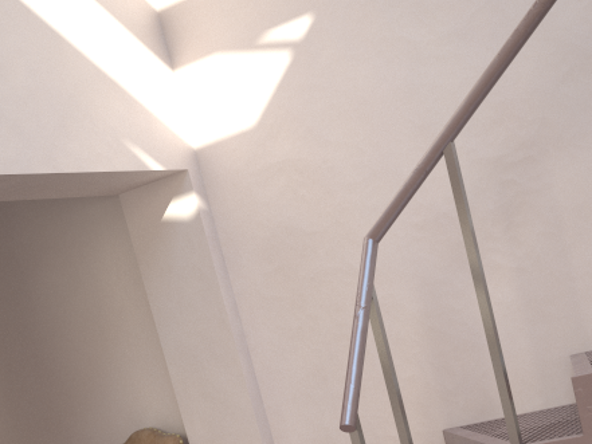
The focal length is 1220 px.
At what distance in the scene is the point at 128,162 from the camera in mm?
5048

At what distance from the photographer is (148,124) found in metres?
5.24

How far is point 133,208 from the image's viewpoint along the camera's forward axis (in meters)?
5.54

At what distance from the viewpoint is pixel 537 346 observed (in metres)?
4.73

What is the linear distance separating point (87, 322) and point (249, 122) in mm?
1260

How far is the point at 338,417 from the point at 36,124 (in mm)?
1667

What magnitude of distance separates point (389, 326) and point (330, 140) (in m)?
0.77

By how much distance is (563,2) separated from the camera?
15.3ft

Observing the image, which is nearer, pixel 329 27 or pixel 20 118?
pixel 20 118

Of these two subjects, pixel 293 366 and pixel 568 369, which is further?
pixel 293 366

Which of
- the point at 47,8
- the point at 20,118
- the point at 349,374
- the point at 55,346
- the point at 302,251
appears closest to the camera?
the point at 349,374

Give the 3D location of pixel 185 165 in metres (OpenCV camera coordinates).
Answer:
(-0.46, -0.22, 5.38)

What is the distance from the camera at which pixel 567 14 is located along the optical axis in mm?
4642

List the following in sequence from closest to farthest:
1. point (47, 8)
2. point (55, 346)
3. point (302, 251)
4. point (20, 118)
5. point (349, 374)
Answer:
1. point (349, 374)
2. point (20, 118)
3. point (47, 8)
4. point (302, 251)
5. point (55, 346)

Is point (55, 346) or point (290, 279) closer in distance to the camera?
point (290, 279)

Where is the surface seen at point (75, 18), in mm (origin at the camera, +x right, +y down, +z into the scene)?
(-824, -728, 5033)

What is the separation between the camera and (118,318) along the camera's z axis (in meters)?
5.74

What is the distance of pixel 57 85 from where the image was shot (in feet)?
15.8

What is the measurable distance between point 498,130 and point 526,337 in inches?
30.2

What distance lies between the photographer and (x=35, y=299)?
598cm

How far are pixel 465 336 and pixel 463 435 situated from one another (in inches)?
18.9

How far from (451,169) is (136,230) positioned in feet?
6.64

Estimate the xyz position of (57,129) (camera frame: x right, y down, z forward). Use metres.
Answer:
(-0.87, -0.31, 4.74)
